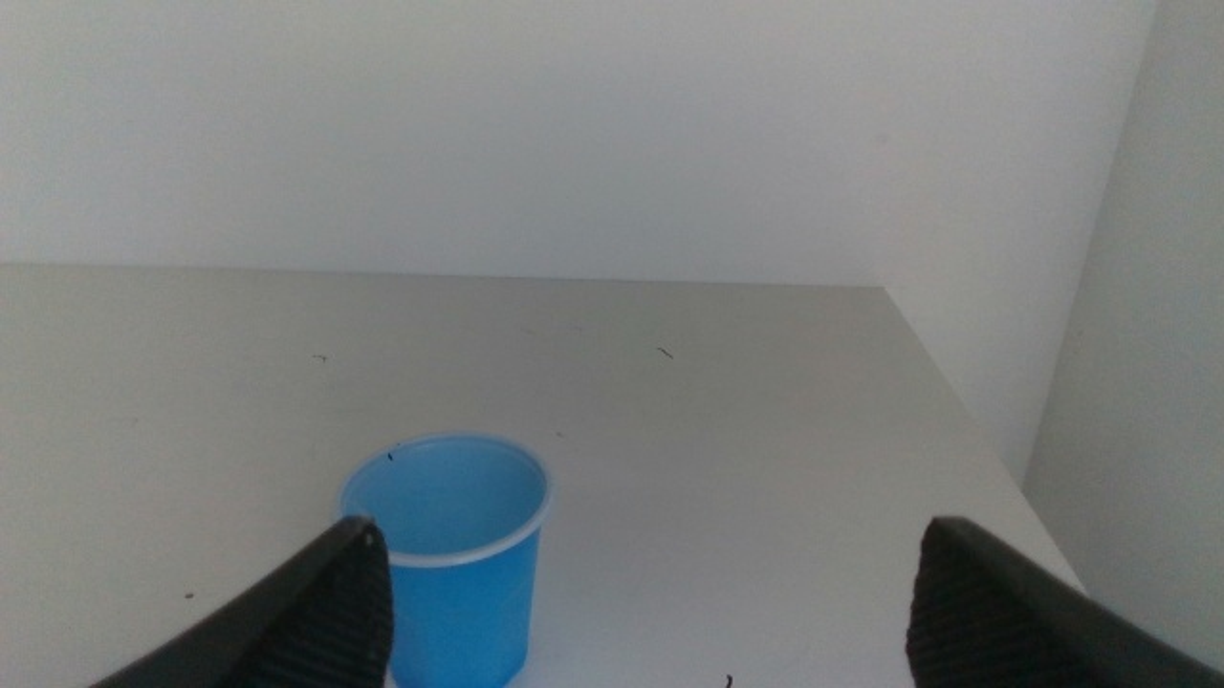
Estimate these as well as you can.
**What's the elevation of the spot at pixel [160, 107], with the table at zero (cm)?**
12.3 cm

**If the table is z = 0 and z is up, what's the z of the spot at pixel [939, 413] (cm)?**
0.0 cm

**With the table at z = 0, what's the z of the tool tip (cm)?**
16.4 cm

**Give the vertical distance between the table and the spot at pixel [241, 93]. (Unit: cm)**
13.3 cm

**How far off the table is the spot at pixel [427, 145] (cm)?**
9.9 cm

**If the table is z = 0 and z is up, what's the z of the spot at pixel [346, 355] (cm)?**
0.0 cm

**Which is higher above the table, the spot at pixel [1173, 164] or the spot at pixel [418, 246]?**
the spot at pixel [1173, 164]

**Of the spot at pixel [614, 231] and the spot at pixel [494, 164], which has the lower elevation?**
the spot at pixel [614, 231]

